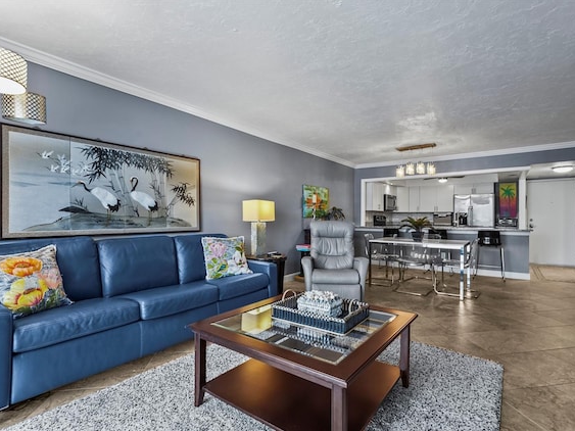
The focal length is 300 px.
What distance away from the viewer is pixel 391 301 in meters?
4.04

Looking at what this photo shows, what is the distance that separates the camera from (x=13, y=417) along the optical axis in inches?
71.1

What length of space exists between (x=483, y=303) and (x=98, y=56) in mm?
5079

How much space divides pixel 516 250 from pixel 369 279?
9.78 feet

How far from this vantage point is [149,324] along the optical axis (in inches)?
96.5

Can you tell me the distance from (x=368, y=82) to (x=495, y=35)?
1108 millimetres

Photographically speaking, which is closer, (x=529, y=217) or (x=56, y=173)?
(x=56, y=173)

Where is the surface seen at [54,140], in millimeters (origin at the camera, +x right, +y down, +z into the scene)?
(-2016, -653, 2737)

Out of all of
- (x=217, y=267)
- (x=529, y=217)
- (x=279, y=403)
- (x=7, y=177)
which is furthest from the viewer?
(x=529, y=217)

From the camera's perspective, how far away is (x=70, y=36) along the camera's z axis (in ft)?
7.81

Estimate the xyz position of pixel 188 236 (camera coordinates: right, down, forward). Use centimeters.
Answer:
(-110, 23, 345)

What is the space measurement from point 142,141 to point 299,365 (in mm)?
2957

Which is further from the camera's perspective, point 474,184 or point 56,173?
point 474,184

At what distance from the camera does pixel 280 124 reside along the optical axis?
174 inches

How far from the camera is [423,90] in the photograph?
315 cm

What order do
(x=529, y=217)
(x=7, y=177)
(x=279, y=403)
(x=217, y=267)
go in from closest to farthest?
(x=279, y=403) < (x=7, y=177) < (x=217, y=267) < (x=529, y=217)

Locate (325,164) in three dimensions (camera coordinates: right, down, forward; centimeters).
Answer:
(82, -108, 644)

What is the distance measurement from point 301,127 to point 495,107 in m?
2.51

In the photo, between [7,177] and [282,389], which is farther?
[7,177]

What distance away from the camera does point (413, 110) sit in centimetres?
374

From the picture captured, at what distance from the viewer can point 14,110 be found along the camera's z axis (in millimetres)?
2326

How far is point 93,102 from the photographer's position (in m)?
2.99

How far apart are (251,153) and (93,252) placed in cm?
260
